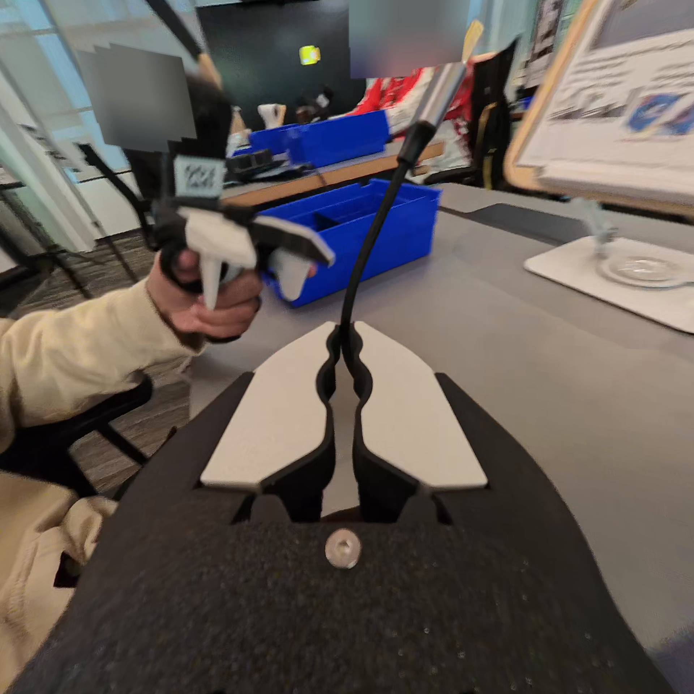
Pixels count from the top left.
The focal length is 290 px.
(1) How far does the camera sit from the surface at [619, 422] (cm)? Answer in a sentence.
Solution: The z-distance from the camera to the surface at [619, 422] is 23.2cm.
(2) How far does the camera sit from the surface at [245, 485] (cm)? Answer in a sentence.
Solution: The z-distance from the camera to the surface at [245, 485] is 6.3cm.
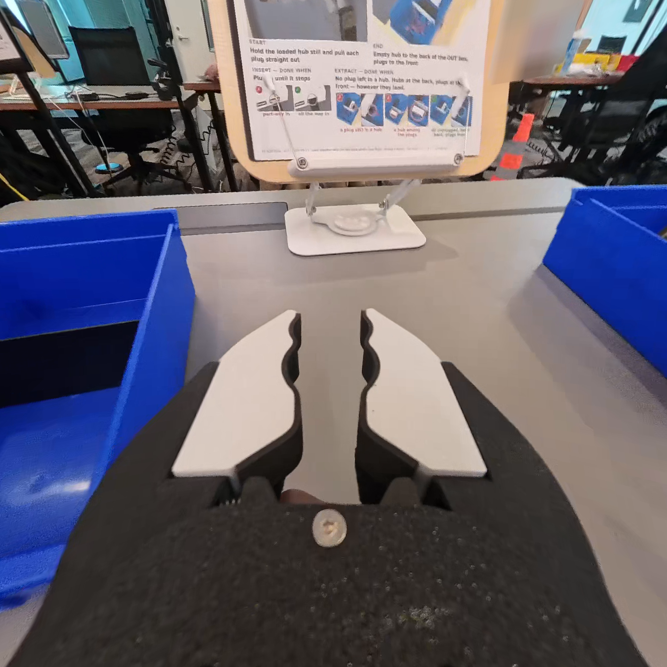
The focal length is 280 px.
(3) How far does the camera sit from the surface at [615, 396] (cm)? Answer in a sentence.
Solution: The z-distance from the camera to the surface at [615, 396] is 26.7cm.
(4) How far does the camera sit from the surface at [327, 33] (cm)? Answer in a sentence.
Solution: The z-distance from the camera to the surface at [327, 33] is 29.6cm.
